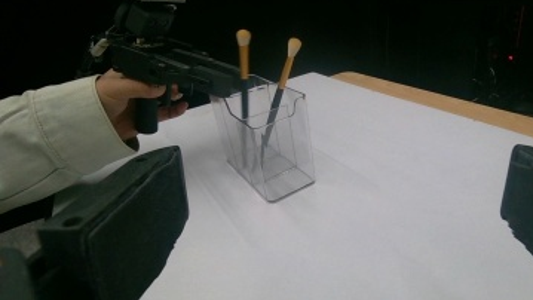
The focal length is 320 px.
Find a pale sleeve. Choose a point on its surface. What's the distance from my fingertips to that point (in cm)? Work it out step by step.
Where the fingertips would meet: at (339, 154), depth ≈ 11.2 cm
Pale sleeve: at (60, 138), depth ≈ 33.5 cm
Ahead = object depth − fingertip depth = 33.5 − 11.2 = 22.3 cm
Right of the fingertips ≈ -27.4 cm
Down from the fingertips ≈ -0.3 cm
Total distance = √(ahead² + right² + down²) = √(22.3² + (-27.4)² + (-0.3)²) = 35.3 cm
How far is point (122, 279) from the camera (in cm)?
6.2
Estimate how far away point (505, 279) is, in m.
0.23
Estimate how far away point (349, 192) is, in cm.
33.4
